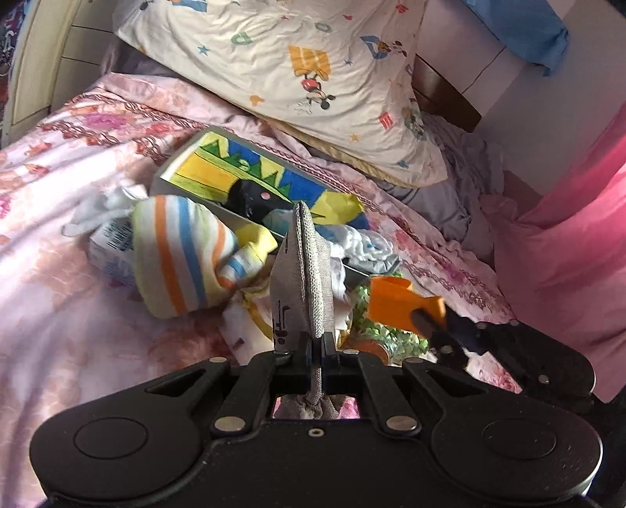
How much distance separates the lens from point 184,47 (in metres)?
0.44

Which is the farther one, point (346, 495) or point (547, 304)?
point (547, 304)

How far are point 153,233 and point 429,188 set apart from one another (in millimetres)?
752

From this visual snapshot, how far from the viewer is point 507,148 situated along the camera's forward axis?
1187 millimetres

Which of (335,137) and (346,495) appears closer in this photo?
(346,495)

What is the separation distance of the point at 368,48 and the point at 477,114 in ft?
3.39

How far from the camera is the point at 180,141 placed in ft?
1.51

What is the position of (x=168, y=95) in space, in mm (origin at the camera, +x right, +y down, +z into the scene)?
(-314, -369, 477)

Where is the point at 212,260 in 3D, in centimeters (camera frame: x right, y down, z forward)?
(-10.5, -1.0, 28.2)

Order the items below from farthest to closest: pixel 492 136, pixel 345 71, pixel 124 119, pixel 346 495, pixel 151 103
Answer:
pixel 492 136
pixel 345 71
pixel 151 103
pixel 124 119
pixel 346 495

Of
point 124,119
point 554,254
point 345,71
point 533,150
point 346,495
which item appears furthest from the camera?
point 533,150

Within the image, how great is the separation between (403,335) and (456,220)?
633 millimetres

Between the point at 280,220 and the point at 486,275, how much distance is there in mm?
838

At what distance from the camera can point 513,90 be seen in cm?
117.4

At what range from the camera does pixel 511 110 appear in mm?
1183

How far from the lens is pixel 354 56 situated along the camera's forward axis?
25.41 inches

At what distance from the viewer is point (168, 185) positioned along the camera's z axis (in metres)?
0.32

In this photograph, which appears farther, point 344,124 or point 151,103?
point 344,124

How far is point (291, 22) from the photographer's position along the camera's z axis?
56.1 cm

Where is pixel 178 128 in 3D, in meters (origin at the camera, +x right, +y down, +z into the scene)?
(-0.275, -0.282, 0.485)

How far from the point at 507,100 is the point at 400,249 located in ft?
4.64

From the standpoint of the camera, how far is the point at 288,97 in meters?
0.59

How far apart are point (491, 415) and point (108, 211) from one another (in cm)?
31.4
